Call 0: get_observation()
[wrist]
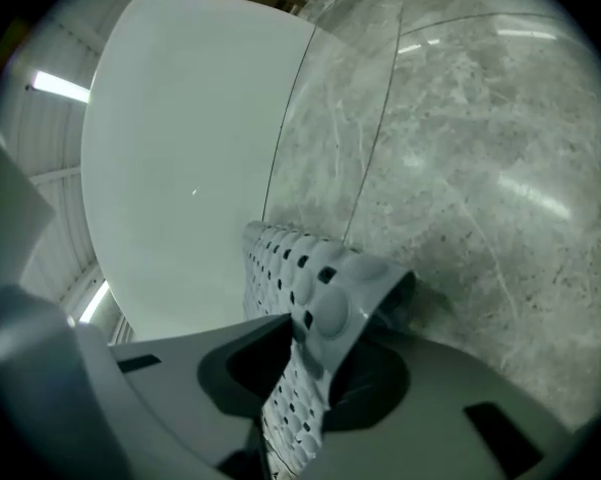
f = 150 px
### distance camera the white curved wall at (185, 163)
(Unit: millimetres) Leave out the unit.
310

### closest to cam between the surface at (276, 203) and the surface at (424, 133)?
surface at (424, 133)

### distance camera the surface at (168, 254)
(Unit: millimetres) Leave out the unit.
389

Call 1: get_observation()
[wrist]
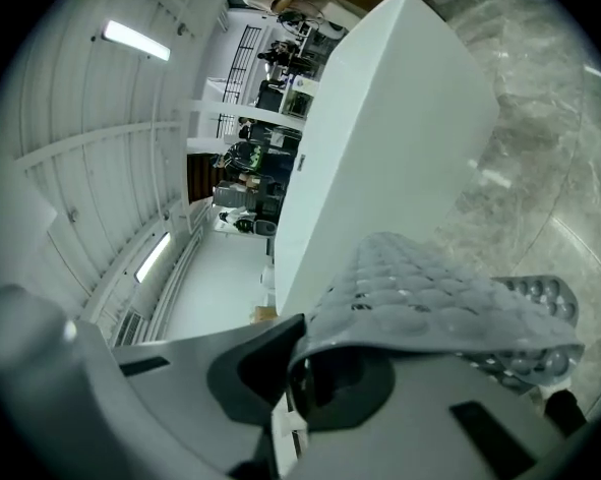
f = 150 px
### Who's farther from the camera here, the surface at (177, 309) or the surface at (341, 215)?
surface at (177, 309)

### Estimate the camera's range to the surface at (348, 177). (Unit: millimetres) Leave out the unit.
358

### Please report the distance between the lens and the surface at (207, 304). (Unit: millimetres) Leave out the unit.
2917

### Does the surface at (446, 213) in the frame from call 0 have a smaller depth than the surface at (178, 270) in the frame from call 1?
Yes.

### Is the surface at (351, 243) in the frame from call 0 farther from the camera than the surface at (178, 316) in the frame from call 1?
No.

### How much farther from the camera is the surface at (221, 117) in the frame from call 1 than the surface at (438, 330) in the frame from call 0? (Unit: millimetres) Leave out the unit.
5747

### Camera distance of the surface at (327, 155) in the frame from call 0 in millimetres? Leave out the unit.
183

